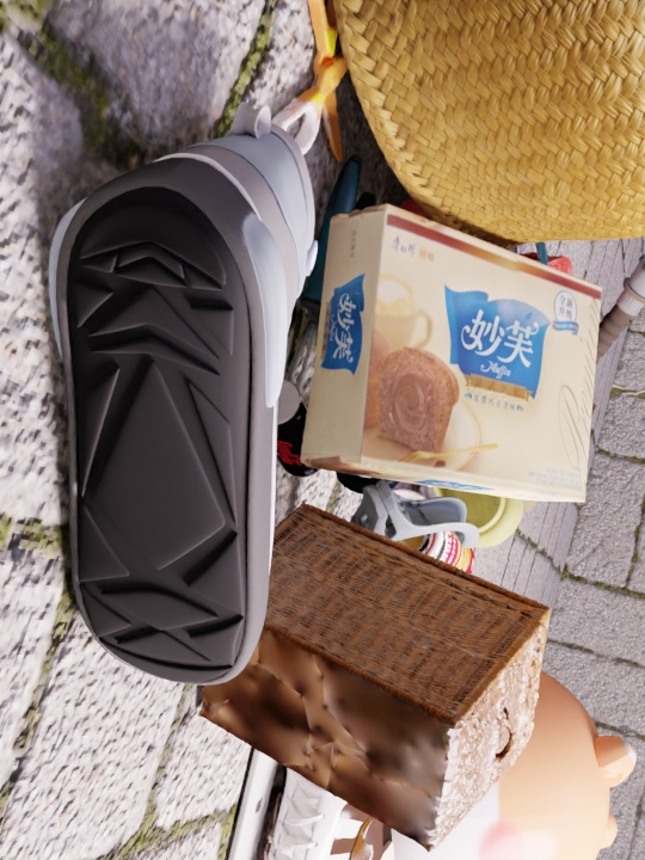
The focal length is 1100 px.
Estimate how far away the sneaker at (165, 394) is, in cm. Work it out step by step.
Edge pixels: (180, 151), (180, 683)
Actual span across the view ≈ 25.1 cm
Span in the image = 683 - 151 = 532 px
Depth = focal length × actual span / span in the image = 1100 × 25.1 / 532 = 51.9 cm
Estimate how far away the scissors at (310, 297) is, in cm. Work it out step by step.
Edge pixels: (360, 165), (287, 380)
Actual span across the view ≈ 14.4 cm
Span in the image = √((360 - 287)² + (380 - 165)²) = 227 px
Depth = focal length × actual span / span in the image = 1100 × 14.4 / 227 = 69.8 cm
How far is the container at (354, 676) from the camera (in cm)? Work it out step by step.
Edge pixels: (265, 618), (530, 739)
Actual span across the view ≈ 17.7 cm
Span in the image = √((530 - 265)² + (739 - 618)²) = 291 px
Depth = focal length × actual span / span in the image = 1100 × 17.7 / 291 = 66.9 cm
